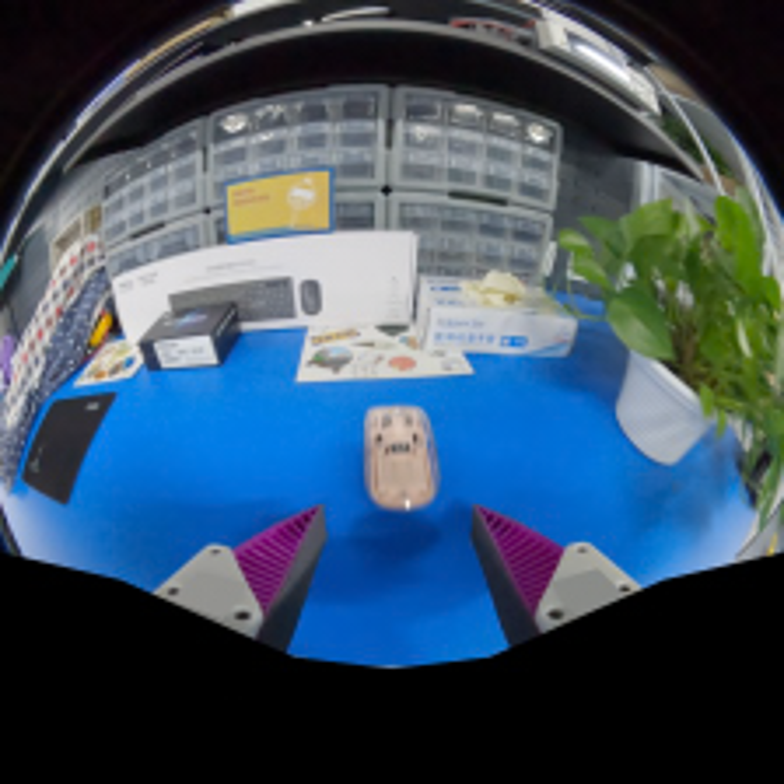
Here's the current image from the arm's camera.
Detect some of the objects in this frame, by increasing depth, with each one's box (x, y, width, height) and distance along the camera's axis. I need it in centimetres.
1. beige computer mouse: [364, 406, 74, 105], 24.2 cm
2. illustrated paper card: [224, 168, 108, 74], 32.6 cm
3. small black box: [140, 304, 98, 67], 33.4 cm
4. illustrated paper card: [298, 326, 174, 56], 39.6 cm
5. clear plastic drawer cabinet: [206, 192, 179, 53], 39.8 cm
6. clear plastic drawer cabinet: [388, 192, 165, 95], 44.1 cm

